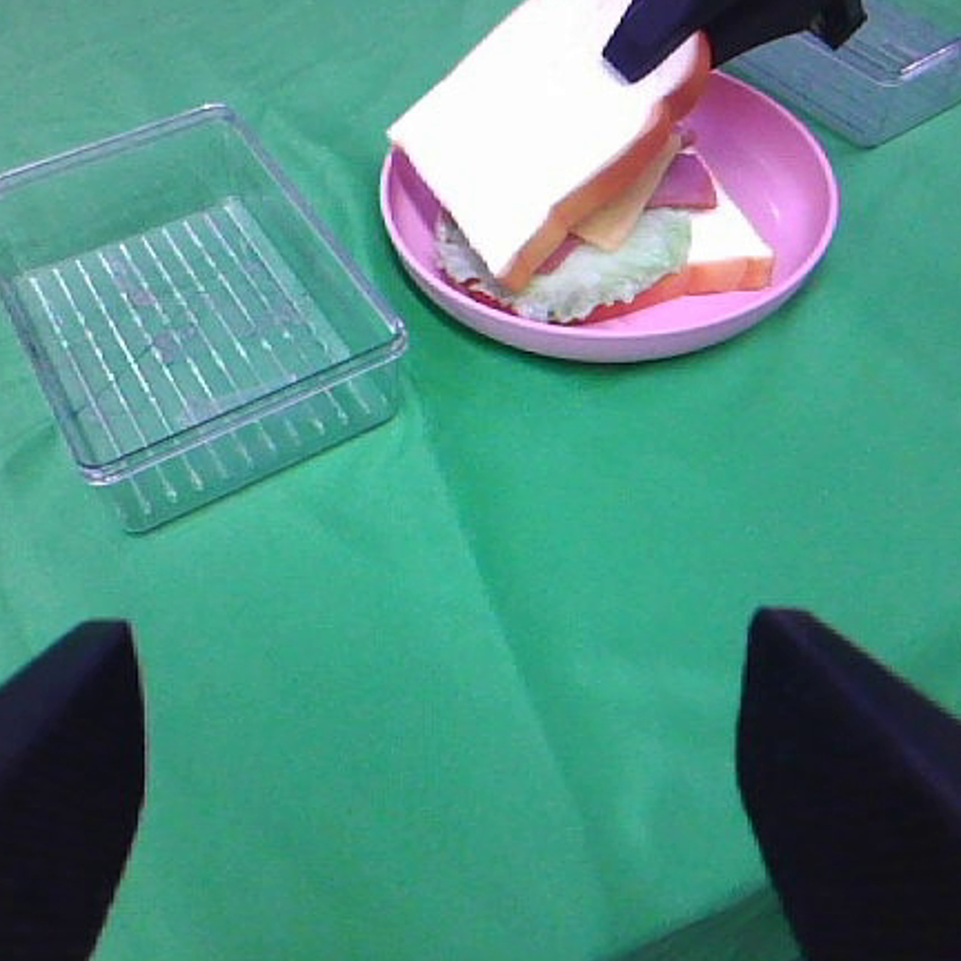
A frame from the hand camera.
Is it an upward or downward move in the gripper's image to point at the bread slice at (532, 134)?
Up
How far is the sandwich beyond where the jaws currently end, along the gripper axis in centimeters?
Approximately 36.3cm
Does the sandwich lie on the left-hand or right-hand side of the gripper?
Right
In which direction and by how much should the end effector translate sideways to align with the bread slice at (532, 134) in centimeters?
Right by 4.7cm
